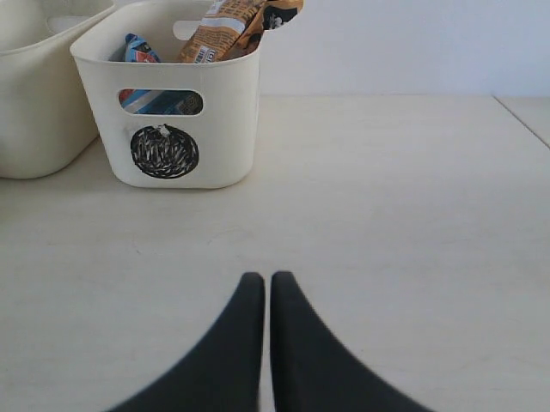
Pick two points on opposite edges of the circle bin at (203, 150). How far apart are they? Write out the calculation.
Real size ≈ 16.3 cm
Opposite edges: (88, 94), (258, 94)
Apparent size = 258 - 88 = 170 px
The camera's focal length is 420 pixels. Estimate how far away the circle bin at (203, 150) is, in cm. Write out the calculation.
Depth = focal length × real size / apparent size = 420 × 16.3 / 170 = 40.3 cm
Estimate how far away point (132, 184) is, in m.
0.460
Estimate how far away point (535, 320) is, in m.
0.323
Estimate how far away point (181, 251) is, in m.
0.383
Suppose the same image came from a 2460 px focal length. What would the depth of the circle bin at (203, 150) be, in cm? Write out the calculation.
Depth = focal length × real size / apparent size = 2460 × 16.3 / 170 = 235.9 cm
